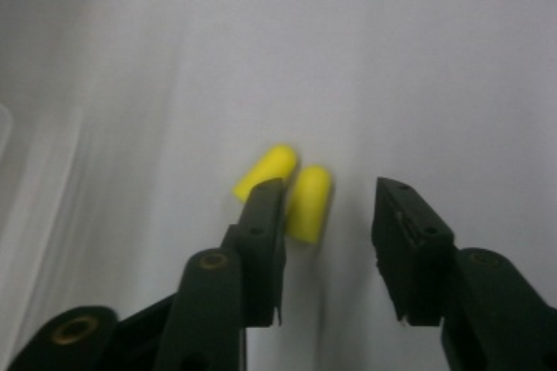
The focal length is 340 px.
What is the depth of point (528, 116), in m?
0.117
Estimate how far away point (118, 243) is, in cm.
11.9
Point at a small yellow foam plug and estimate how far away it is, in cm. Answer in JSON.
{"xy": [310, 198], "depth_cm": 11.2}
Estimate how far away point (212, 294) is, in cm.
5.9
